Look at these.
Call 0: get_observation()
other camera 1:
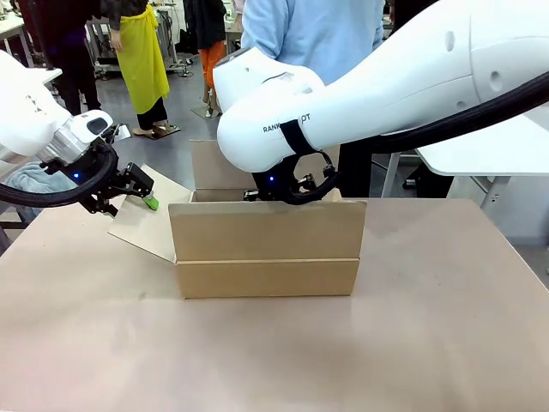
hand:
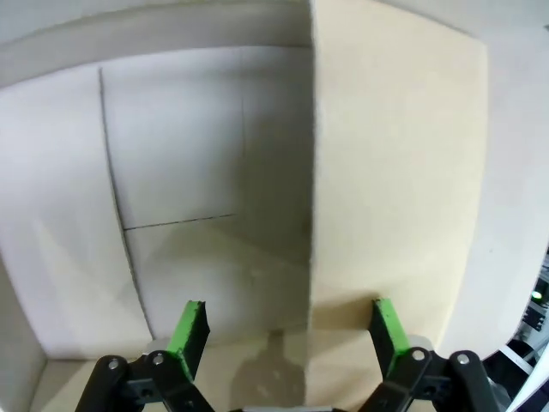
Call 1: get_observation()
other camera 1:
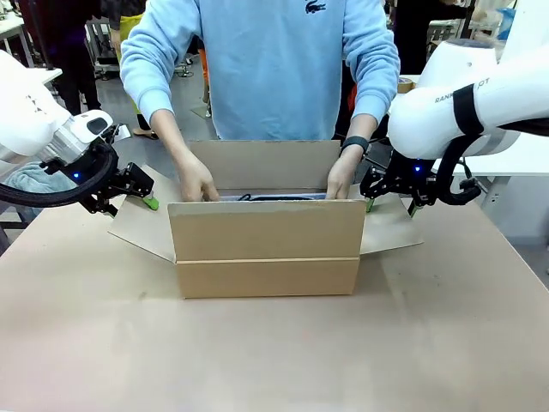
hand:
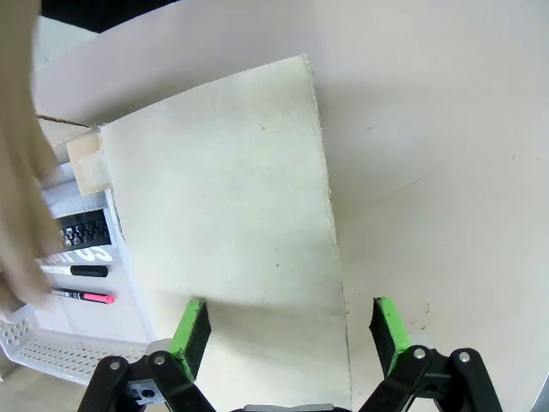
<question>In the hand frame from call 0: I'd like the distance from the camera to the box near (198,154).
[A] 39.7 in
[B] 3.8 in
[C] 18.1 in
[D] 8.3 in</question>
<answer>D</answer>
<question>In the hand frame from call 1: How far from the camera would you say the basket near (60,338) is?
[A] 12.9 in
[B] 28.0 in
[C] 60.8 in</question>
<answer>A</answer>
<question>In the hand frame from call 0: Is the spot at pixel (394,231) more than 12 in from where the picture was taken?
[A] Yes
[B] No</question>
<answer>B</answer>
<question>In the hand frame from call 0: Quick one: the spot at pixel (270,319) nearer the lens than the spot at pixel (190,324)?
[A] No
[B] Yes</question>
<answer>A</answer>
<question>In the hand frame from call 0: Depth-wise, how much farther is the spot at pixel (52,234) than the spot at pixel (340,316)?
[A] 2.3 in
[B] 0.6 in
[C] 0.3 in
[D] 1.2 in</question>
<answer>A</answer>
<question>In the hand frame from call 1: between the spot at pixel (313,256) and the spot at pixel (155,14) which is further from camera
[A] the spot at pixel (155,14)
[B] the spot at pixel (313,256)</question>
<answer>A</answer>
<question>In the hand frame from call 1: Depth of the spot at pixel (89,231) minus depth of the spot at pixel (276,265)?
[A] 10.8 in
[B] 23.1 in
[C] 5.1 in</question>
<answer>C</answer>
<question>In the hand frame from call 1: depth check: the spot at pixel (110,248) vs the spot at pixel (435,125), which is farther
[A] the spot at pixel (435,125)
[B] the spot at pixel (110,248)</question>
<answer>B</answer>
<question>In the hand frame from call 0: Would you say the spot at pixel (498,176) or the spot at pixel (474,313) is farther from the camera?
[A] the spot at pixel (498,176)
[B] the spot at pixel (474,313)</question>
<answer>B</answer>
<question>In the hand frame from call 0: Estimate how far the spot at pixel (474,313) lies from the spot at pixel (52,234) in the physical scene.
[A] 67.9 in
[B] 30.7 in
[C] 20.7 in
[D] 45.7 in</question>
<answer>C</answer>
